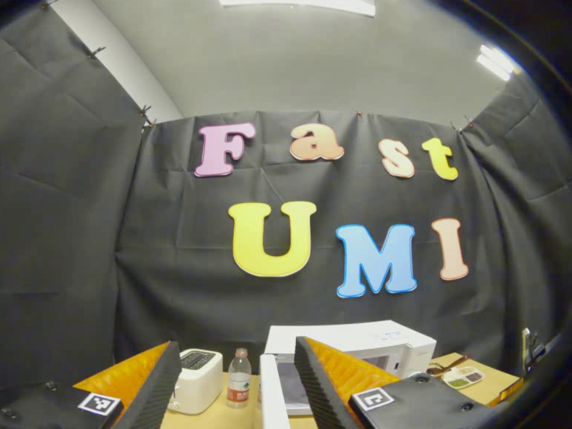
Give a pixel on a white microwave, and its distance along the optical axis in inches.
x=379, y=339, 19.9 inches
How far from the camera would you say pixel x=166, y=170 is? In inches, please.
40.4
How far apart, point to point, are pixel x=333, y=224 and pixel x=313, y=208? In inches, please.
4.2
